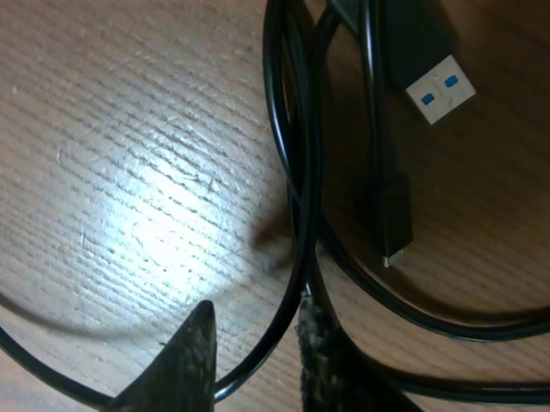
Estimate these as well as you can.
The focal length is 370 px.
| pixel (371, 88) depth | 90 millimeters. |
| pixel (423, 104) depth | 96 millimeters. |
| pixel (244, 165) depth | 105 millimeters. |
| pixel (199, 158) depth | 105 millimeters. |
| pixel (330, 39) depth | 91 millimeters. |
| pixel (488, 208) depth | 104 millimeters. |
